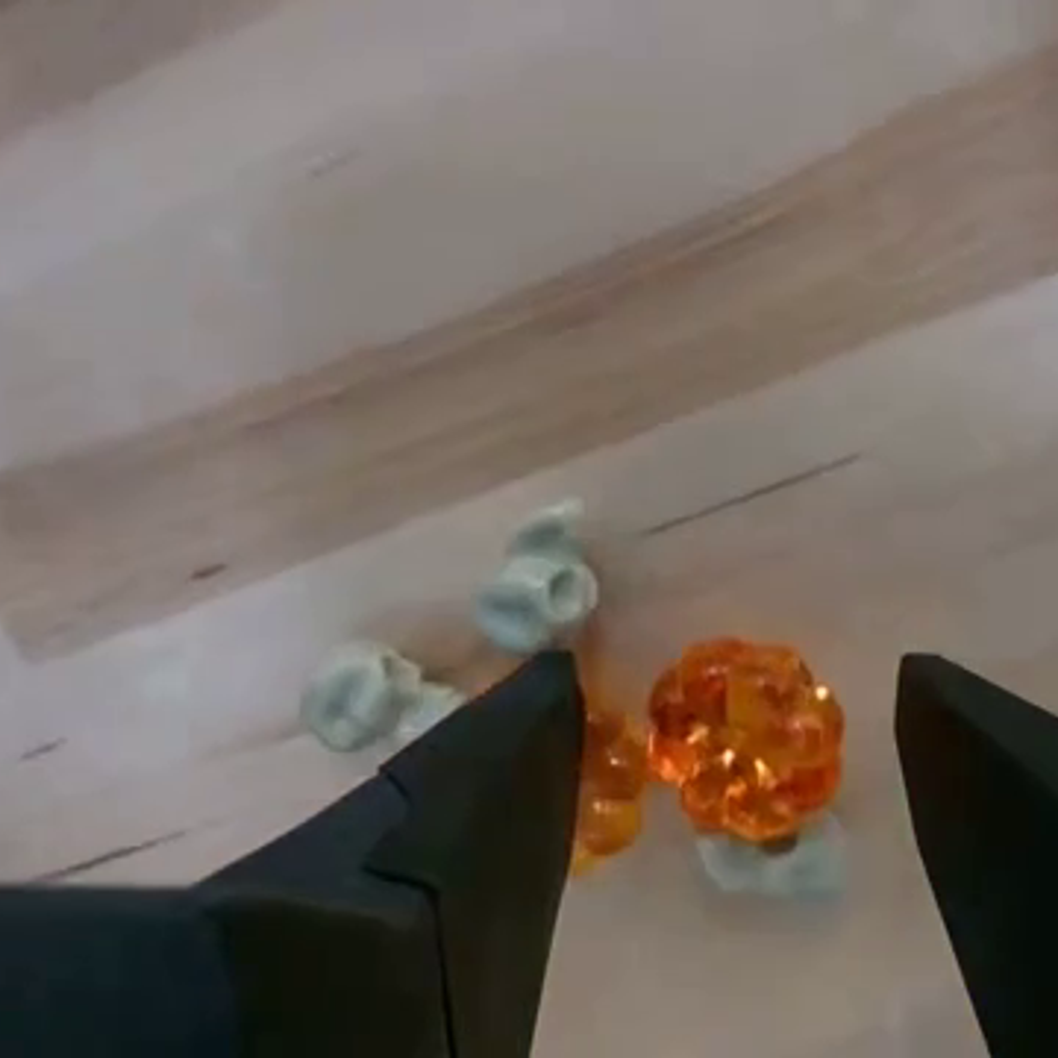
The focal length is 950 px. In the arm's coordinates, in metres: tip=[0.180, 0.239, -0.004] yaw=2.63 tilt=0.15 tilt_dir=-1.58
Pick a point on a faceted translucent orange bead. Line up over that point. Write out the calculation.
Faceted translucent orange bead: pixel (745, 733)
Going straight down, the gripper lands at: (752, 702)
Error right in the picture ~ -0.001 m
Error up in the picture ~ -0.002 m
Picture right, in the arm's axes = (cos(yaw), sin(yaw)) = (cos(2.63), sin(2.63)) = (-0.872, 0.490)
Picture up, in the arm's axes = (-sin(yaw), cos(yaw)) = (-0.490, -0.872)
Move = error right * picture right + error up * picture up = -0.001 * (-0.872, 0.490) + (-0.002) * (-0.490, -0.872) = (0.002, 0.001) m
Target = tip + move = (0.180, 0.239) + (0.002, 0.001) = (0.182, 0.240) m
Distance to move = sqrt(0.002**2 + 0.001**2) = 0.002 m
Lined up already (within 0.02 m)? 0.002 < 0.02, so yes
